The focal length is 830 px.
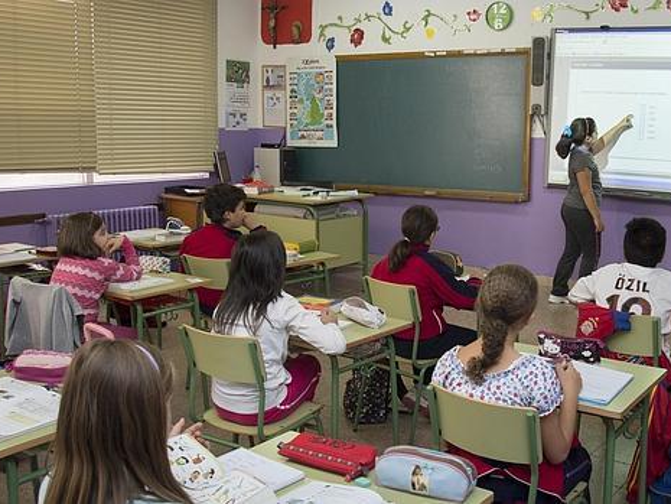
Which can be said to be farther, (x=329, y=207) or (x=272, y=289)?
(x=329, y=207)

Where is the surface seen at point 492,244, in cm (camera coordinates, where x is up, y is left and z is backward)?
(7, -142, -750)

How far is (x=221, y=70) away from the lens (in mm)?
8323

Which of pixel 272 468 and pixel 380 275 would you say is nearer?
pixel 272 468

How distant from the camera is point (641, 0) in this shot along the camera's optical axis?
20.8ft

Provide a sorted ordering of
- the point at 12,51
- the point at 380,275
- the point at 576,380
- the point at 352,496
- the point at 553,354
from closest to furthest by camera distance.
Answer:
the point at 352,496 → the point at 576,380 → the point at 553,354 → the point at 380,275 → the point at 12,51

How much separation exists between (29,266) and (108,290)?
4.26 ft

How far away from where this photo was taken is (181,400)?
14.5 feet

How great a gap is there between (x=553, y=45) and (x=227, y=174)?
11.1ft

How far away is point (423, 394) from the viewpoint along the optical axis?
3832 mm

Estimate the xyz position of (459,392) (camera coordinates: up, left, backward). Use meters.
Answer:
(-0.40, -0.35, -2.35)

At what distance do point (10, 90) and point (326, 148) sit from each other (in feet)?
10.1

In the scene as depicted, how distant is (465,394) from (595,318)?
3.65 ft

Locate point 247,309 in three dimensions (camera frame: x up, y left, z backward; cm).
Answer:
(-21, 32, -297)

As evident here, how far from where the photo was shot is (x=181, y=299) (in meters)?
4.73

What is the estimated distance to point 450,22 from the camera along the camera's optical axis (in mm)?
7391

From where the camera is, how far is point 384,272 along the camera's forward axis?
3.95 metres

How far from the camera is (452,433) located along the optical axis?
2361 millimetres

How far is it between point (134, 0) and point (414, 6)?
254 cm

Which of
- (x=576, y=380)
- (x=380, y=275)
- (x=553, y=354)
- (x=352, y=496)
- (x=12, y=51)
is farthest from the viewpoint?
(x=12, y=51)

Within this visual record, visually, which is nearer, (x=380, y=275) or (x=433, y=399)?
(x=433, y=399)

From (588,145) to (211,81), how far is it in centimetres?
377

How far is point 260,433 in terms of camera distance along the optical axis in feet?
9.60
